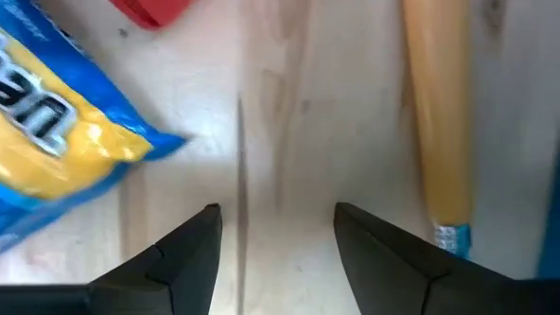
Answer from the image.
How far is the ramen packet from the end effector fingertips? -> Around 79 millimeters
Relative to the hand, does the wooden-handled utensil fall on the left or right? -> Right
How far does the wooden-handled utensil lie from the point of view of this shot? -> Around 89 millimeters
